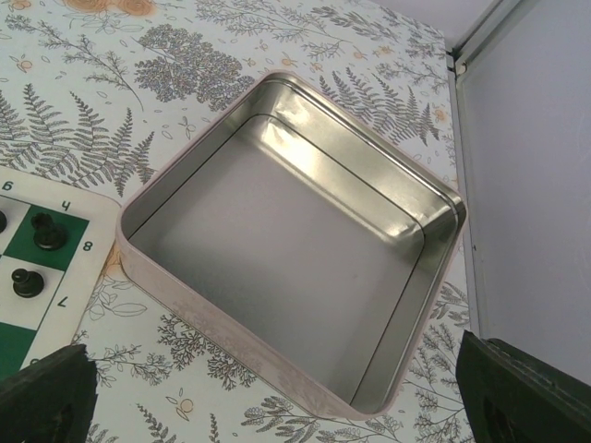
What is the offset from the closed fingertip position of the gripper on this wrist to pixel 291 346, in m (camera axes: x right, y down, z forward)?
(0.000, 0.050, 0.172)

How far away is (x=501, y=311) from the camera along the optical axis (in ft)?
1.174

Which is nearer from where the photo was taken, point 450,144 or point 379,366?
point 379,366

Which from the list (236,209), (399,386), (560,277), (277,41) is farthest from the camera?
(277,41)

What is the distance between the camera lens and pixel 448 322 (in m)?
0.316

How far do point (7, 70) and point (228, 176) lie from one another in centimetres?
18.1

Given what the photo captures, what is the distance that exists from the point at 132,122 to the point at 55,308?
148 millimetres

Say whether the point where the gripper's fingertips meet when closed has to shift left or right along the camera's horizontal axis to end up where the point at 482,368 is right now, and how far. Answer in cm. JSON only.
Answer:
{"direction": "right", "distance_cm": 4.4}

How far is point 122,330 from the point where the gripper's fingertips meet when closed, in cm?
17.6

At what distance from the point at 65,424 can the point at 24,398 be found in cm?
1.7

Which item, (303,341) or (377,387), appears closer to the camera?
(377,387)

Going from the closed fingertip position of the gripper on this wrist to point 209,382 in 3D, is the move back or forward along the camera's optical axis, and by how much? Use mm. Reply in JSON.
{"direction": "forward", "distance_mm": 144}

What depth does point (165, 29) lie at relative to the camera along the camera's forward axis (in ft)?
1.153

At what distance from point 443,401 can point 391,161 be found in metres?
0.181

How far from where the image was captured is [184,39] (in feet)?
1.162

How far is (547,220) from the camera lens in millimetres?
346

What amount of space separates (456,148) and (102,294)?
0.367 m

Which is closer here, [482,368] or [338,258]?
[482,368]

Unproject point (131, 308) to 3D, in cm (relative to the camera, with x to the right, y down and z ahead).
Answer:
(-10.2, 5.4, 24.2)

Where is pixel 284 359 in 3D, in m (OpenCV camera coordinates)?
(-0.006, 0.073, 0.208)

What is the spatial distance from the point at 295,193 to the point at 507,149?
0.774 feet

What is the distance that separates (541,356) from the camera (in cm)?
31.3

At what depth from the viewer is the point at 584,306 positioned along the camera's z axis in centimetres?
29.5

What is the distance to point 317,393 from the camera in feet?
0.710

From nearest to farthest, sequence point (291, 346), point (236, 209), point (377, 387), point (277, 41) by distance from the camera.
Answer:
point (377, 387) < point (291, 346) < point (236, 209) < point (277, 41)

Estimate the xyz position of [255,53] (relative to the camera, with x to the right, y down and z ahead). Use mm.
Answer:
(-38, -160, 375)

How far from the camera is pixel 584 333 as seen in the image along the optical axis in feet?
0.953
